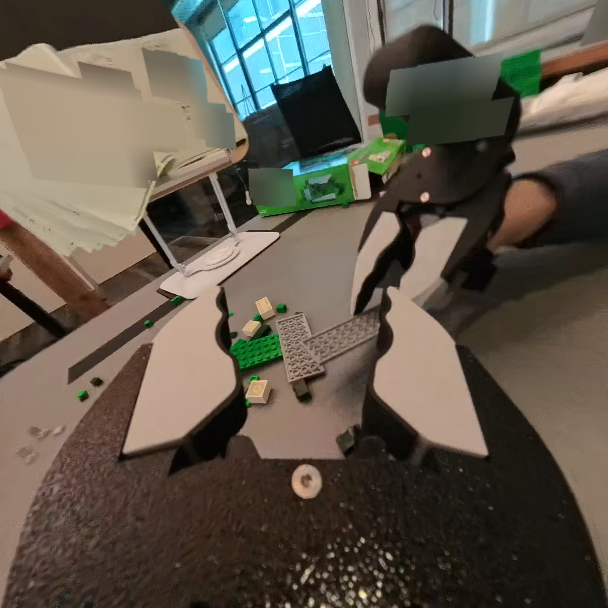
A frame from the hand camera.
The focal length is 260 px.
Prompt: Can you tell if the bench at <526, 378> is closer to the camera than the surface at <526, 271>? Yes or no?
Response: yes

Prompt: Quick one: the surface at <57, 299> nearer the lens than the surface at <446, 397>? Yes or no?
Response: no

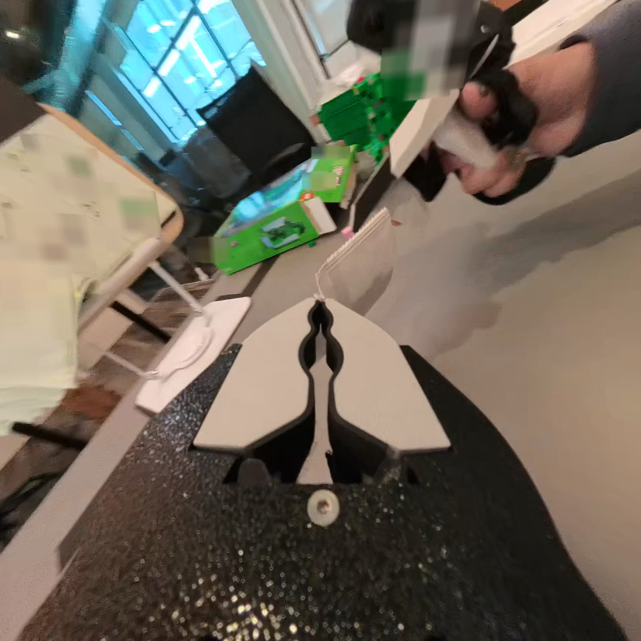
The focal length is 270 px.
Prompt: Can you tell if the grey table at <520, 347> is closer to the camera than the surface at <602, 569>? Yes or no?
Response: no

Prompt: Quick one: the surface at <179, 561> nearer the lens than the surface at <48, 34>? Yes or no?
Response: yes

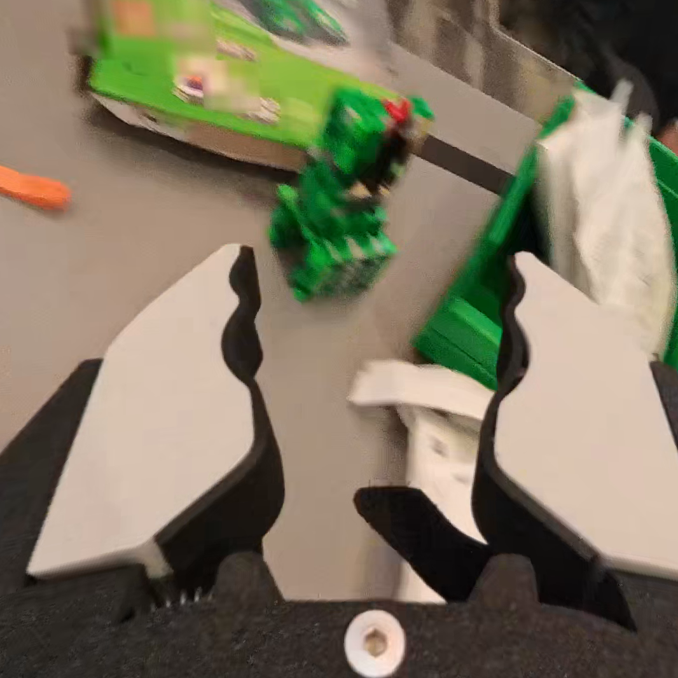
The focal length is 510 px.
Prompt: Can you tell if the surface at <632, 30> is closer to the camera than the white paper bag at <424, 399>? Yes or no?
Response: no

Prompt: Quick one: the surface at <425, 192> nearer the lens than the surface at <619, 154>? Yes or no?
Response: no

